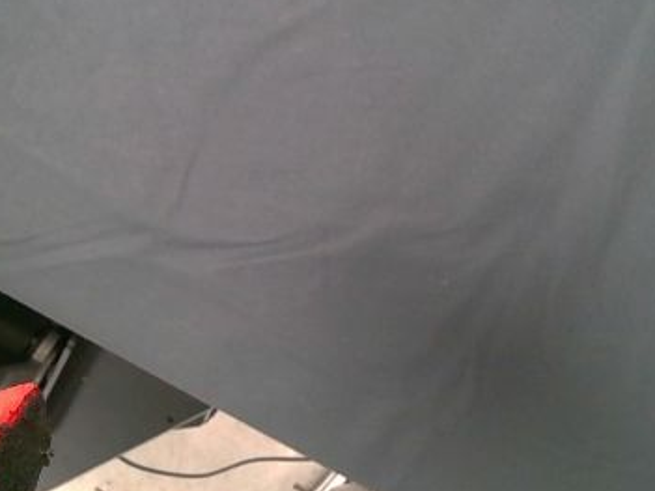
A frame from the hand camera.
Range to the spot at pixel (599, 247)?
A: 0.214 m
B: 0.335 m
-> B
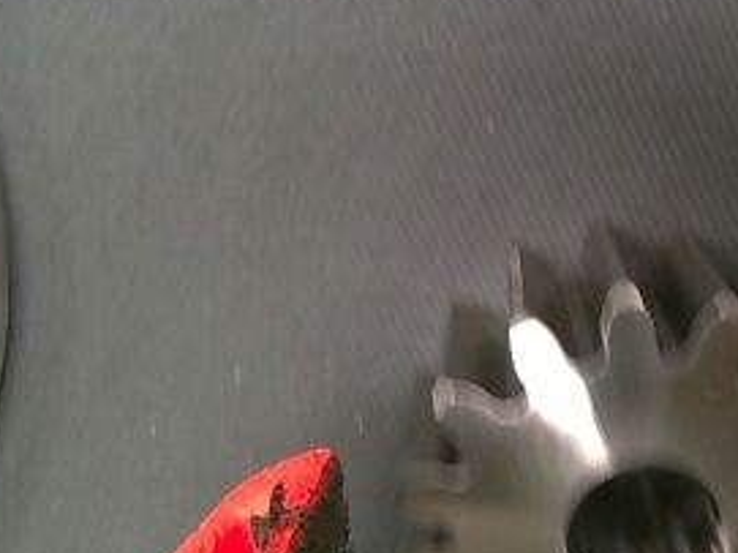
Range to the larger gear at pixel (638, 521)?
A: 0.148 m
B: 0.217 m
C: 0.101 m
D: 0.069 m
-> C
